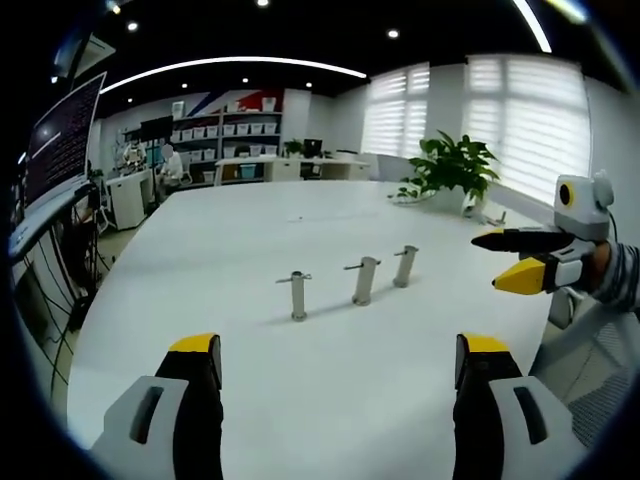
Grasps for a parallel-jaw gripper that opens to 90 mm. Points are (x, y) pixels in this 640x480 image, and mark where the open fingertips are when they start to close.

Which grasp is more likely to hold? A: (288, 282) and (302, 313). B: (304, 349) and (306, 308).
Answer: A

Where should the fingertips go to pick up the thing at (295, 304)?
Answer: [[265, 300], [322, 292]]

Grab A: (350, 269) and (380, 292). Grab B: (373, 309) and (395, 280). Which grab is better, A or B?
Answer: A

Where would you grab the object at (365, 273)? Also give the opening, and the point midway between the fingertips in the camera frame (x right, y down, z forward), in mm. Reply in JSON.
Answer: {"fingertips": [[352, 276], [375, 285]], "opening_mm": 33, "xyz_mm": [40, 47, 269]}

